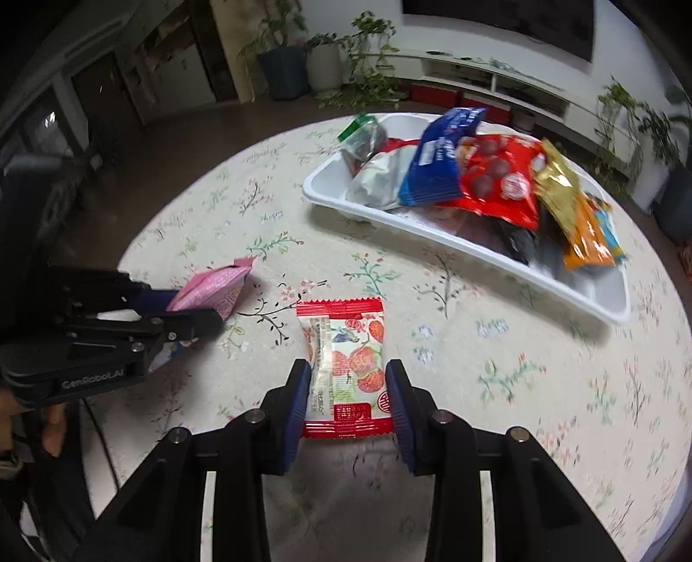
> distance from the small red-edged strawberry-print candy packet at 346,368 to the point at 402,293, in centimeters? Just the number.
7.1
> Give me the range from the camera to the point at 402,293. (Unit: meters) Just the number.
0.168
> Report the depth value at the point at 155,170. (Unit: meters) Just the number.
1.613
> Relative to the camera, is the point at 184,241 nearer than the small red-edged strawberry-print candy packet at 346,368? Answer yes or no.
No.
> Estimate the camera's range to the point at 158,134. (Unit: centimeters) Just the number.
231.6
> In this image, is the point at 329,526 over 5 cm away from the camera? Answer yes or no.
Yes.
